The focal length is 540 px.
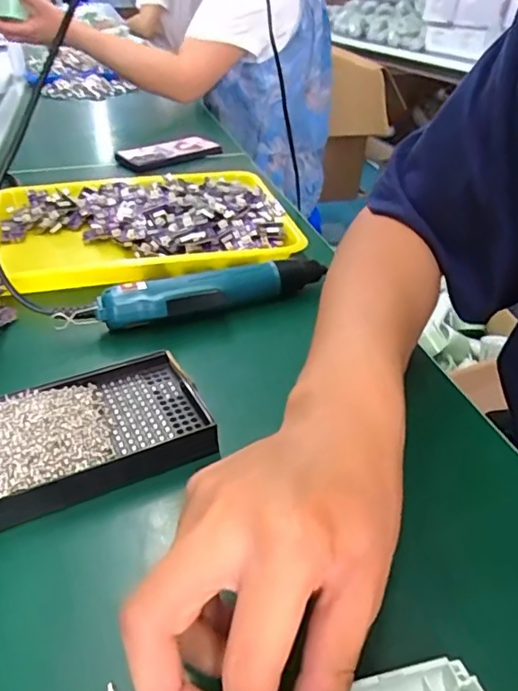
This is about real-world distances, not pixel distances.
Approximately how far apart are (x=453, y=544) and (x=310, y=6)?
1.079 meters

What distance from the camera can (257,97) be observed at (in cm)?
113.9

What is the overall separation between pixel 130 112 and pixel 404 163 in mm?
969

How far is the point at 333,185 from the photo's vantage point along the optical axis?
5.822 feet

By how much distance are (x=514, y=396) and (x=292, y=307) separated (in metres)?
0.196

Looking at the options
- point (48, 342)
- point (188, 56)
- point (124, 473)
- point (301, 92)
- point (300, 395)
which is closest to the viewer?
point (300, 395)

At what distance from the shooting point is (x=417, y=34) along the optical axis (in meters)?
1.730

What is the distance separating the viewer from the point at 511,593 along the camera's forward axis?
0.323 metres

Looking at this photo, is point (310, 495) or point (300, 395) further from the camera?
point (300, 395)

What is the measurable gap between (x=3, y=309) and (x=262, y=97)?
86.3 centimetres

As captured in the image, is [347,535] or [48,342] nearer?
[347,535]

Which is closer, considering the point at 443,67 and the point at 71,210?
the point at 71,210

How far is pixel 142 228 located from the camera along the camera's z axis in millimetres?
567

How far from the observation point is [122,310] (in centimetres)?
43.2

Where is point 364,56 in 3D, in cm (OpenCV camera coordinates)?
(30.8, -85.1, 161.4)

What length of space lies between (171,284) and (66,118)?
94.1 cm

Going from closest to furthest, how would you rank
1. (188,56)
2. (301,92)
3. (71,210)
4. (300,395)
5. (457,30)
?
(300,395)
(71,210)
(188,56)
(301,92)
(457,30)

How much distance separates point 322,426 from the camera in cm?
23.5

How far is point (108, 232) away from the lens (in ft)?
1.906

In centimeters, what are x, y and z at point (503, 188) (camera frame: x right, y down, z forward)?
(14.0, -9.1, 32.2)

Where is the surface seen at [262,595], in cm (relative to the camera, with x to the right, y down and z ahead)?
(0.1, 8.2, 18.0)

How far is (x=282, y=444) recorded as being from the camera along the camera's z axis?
234mm

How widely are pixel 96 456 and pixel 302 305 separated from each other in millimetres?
255
